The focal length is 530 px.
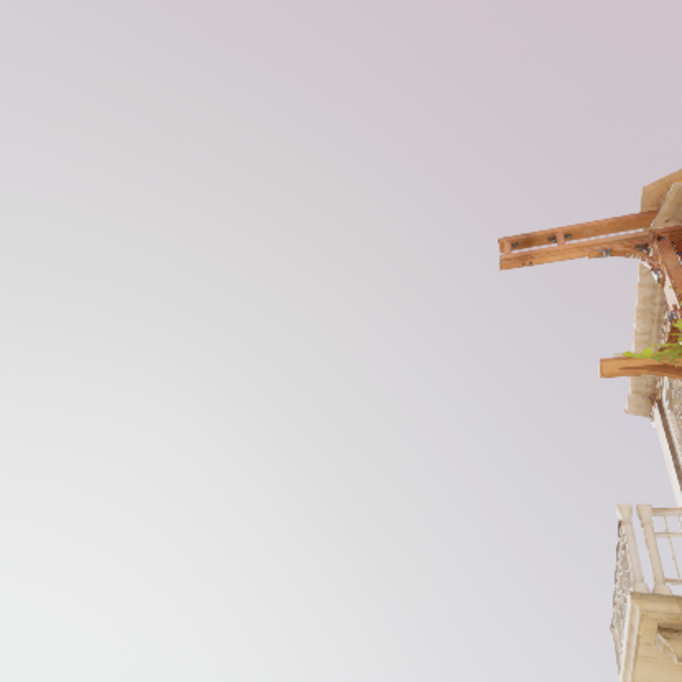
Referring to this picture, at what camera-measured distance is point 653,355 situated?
27.9 feet

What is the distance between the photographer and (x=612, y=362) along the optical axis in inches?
341

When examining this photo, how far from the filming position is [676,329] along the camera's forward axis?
8.94 meters

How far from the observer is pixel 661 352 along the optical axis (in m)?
8.44

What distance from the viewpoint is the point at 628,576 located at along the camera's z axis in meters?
6.57

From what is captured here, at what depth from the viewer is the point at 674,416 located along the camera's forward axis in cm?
1303

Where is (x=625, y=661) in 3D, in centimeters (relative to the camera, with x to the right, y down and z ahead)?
(343, 403, 668)

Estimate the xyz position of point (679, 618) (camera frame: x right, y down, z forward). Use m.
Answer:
(3.34, 2.87, 5.58)

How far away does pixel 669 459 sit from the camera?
13.0 meters

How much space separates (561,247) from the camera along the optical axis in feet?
37.3

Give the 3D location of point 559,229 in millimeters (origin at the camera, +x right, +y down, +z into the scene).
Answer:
(4351, -2174, 11898)

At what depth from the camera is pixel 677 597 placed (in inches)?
221
